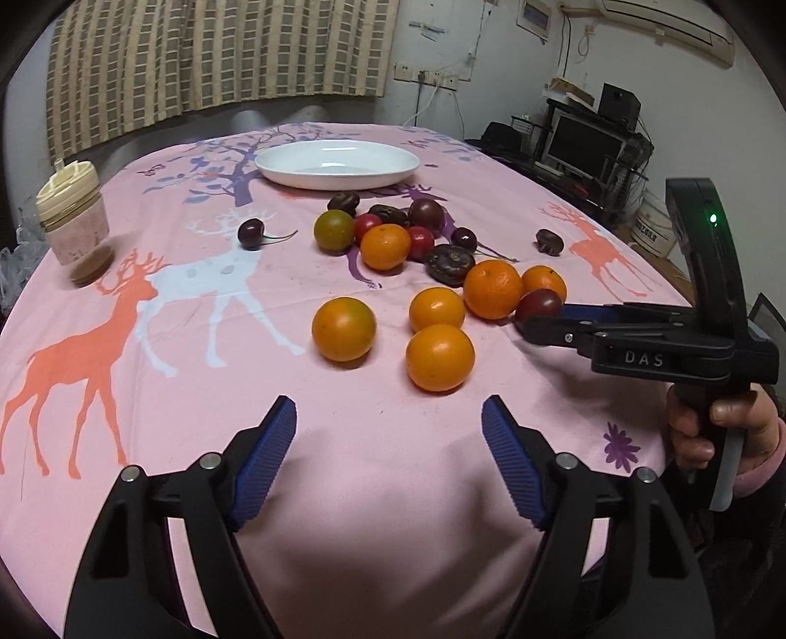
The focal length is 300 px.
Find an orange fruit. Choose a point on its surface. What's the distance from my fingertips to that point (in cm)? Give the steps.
Where the fingertips would meet: at (388, 402), depth ≈ 13.1 cm
Orange fruit: at (440, 353), depth ≈ 15.4 cm
Ahead = object depth − fingertip depth = 15.4 − 13.1 = 2.3 cm
Right of the fingertips ≈ 2.7 cm
Down from the fingertips ≈ -1.9 cm
Distance = √(ahead² + right² + down²) = √(2.3² + 2.7² + (-1.9)²) = 4.0 cm
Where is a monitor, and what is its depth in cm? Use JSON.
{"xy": [579, 145], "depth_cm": 113.0}
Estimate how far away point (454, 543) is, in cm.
10.5
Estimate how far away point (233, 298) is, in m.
0.21
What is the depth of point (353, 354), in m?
0.17
